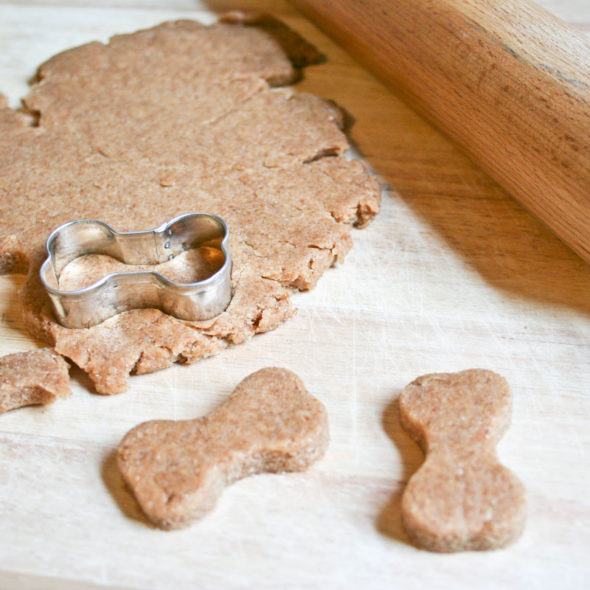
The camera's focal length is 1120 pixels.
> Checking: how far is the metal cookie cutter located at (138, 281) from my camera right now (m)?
About 0.341 meters.
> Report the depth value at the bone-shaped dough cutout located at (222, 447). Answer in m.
About 0.314 meters.
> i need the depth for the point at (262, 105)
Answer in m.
About 0.425 meters.
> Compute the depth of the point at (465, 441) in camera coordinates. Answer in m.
About 0.314 meters.
